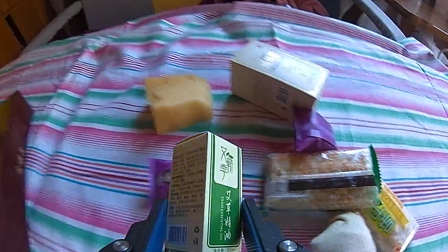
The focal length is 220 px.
[request] If the packed snack bar were mistakenly moved to exactly where the sponge block near x=179, y=102 is, would it shift to the right or left?
[reply] Left
[request] For someone opposite the camera, to bring the packed snack bar closer to the sponge block near x=179, y=102, should I say move it to your right or left?
[reply] Right
[request] If the screen darkens row by row starting at the bottom, which of the sponge block near x=179, y=102 or the packed snack bar goes dark first?
[reply] The packed snack bar
[request] Suppose the picture is drawn on a screen starting at its bottom row. Which shows up first, the sponge block near x=179, y=102 or the packed snack bar?
[reply] The packed snack bar
